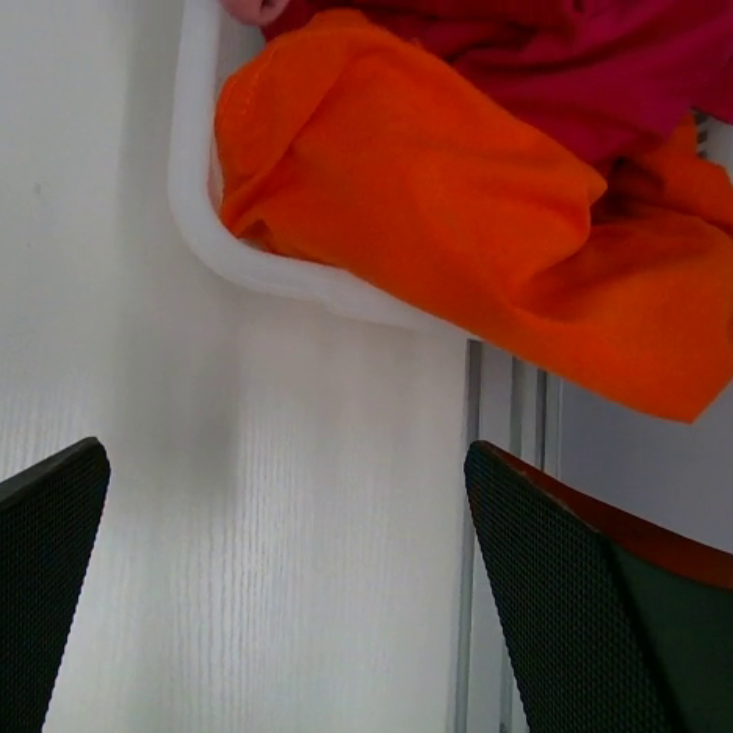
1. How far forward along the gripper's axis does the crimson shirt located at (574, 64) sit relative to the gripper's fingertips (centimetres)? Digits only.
16.8
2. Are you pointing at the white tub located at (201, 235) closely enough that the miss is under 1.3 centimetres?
no
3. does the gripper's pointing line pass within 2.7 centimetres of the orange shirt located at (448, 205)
no
